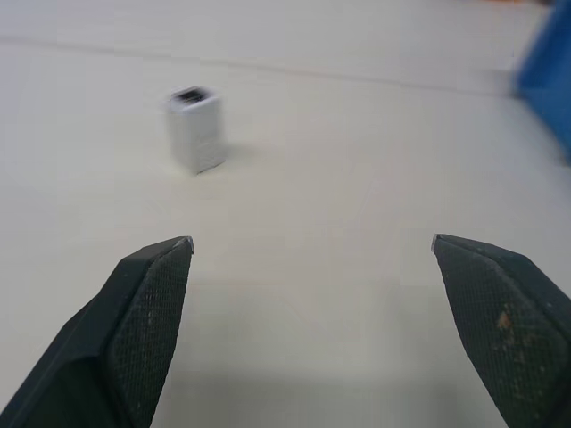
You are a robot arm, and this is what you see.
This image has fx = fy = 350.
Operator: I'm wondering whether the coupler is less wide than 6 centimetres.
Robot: Yep.
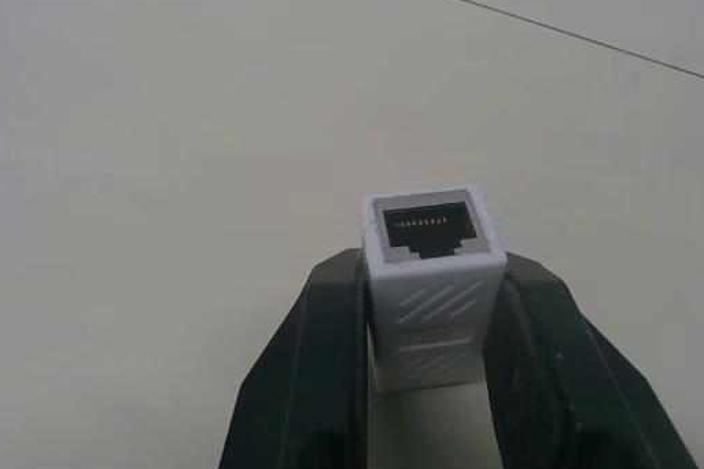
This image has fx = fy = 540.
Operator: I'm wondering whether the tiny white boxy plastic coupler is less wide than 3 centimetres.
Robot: Yep.
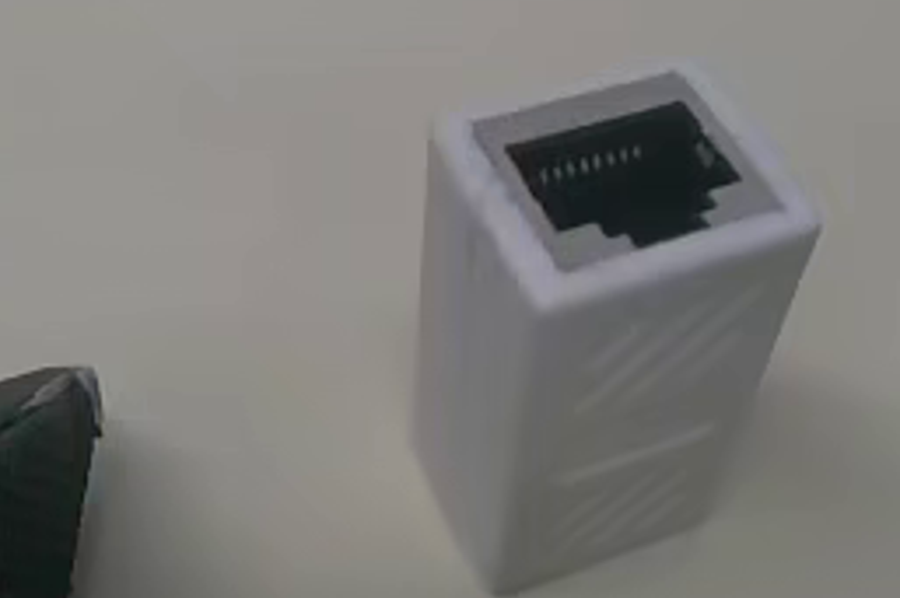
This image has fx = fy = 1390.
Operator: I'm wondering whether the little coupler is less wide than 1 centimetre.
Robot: Nope.
